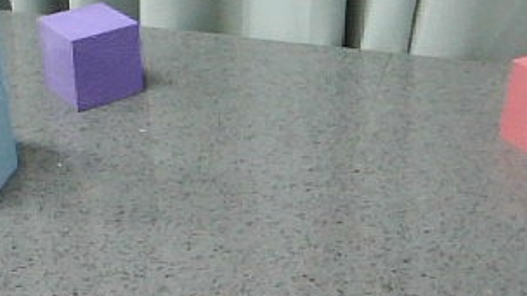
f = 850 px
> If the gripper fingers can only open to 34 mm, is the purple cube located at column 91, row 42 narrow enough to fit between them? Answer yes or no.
no
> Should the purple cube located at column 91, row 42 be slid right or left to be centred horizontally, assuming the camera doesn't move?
right
